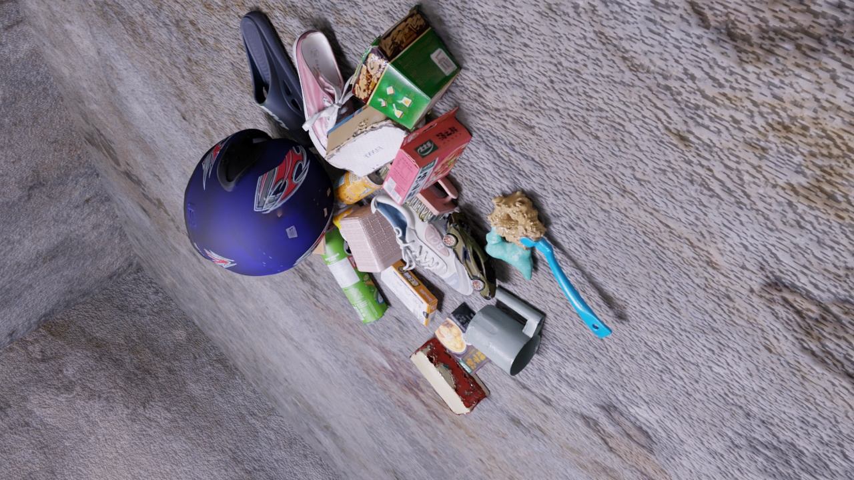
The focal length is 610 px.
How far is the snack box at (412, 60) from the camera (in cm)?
83.7
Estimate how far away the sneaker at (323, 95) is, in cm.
101.8
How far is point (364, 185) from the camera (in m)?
1.095
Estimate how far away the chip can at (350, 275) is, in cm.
137.1
